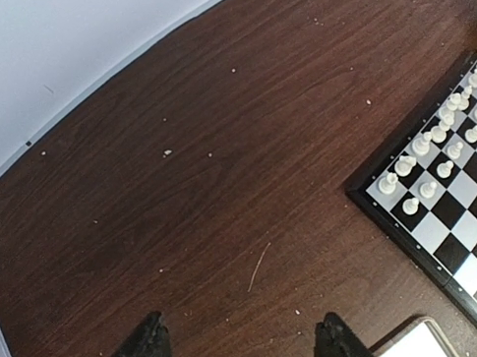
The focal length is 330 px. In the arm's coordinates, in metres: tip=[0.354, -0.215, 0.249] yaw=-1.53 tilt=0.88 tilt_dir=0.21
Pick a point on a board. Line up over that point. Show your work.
Board: at (476, 236)
Spot straight below the gripper: (290, 311)
Offset right in the picture: about 0.200 m
Offset up in the picture: about 0.054 m
Picture right, in the arm's axes = (cos(yaw), sin(yaw)) = (cos(-1.53), sin(-1.53)) = (0.041, -0.999)
Picture up, in the arm's axes = (-sin(yaw), cos(yaw)) = (0.999, 0.041)
Move = offset right * picture right + offset up * picture up = 0.200 * (0.041, -0.999) + 0.054 * (0.999, 0.041) = (0.062, -0.198) m
New position = tip + move = (0.354, -0.215) + (0.062, -0.198) = (0.416, -0.413) m
Length of the move = sqrt(0.062^2 + (-0.198)^2) = 0.207 m
Already lined up (within 0.02 m)? 0.207 >= 0.02, so no
